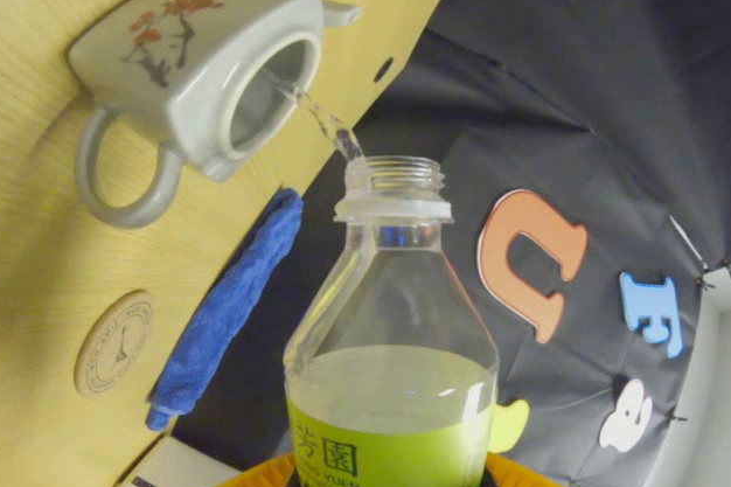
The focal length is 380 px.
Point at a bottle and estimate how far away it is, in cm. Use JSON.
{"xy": [390, 352], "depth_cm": 9.7}
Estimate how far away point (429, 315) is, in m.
0.103
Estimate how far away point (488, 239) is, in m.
0.788
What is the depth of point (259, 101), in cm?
10.7
